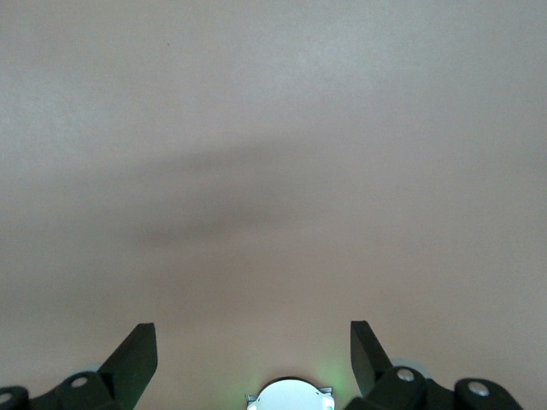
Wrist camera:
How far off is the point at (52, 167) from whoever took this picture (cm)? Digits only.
56.1
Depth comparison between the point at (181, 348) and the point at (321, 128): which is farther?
point at (181, 348)
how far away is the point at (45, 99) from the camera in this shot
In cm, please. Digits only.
52.7
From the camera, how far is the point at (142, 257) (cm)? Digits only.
61.2
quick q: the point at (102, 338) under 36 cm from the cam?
no
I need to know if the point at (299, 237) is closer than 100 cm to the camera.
yes
